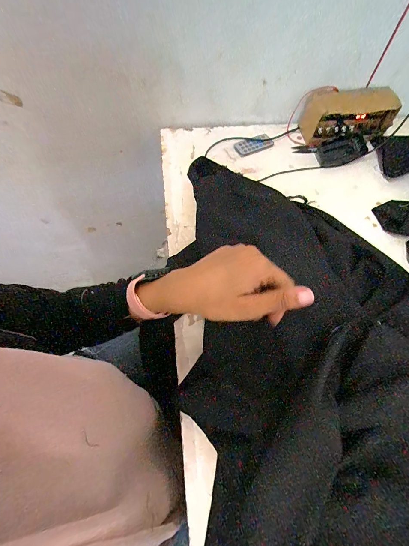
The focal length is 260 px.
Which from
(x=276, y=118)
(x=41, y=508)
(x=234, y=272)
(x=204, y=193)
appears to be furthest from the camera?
(x=276, y=118)

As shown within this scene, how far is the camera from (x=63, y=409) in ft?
0.560

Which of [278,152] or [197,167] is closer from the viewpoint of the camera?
[197,167]

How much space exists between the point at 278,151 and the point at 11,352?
55.9cm

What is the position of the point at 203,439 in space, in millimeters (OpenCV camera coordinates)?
(-1, 212, 324)

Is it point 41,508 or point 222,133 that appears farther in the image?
point 222,133

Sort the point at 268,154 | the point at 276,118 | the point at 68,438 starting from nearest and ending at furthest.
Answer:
the point at 68,438 < the point at 268,154 < the point at 276,118

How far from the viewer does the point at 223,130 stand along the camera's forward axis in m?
0.566

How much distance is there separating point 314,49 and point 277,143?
0.547ft

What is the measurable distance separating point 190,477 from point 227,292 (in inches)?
9.46

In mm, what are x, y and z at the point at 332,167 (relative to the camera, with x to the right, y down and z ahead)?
(265, -217, 539)

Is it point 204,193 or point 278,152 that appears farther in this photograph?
point 278,152

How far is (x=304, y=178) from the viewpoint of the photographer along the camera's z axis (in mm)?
522

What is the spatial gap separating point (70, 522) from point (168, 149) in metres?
0.575

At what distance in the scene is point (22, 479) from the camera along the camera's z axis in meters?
0.141

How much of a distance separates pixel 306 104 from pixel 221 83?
190 mm

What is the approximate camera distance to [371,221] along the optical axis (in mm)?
482

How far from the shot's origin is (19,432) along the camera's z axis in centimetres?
14.6

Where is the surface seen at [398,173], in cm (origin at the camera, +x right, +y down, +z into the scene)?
(39.9, -20.4, 53.1)

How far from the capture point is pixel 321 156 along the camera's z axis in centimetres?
54.5

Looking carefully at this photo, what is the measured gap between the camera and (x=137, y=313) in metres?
0.289

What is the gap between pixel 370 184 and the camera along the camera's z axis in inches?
20.51

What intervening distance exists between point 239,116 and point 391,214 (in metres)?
0.372
